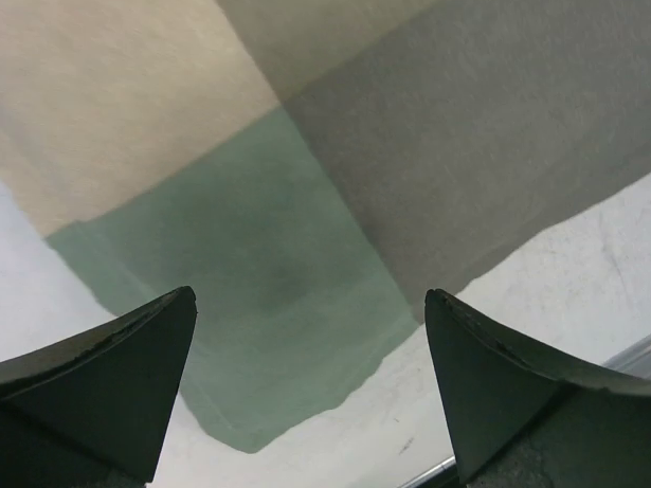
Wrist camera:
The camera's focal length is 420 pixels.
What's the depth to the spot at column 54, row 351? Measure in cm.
About 8.7 cm.
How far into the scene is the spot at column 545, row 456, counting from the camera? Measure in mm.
The camera is 69 mm from the spot at column 545, row 456.
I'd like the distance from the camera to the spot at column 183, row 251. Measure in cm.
Approximately 18.4 cm.
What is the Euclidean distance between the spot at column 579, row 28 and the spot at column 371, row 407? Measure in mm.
About 271 mm, straight-line.
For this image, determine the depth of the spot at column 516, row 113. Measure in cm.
I'd say 17.2 cm.
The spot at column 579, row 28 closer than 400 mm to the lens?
yes
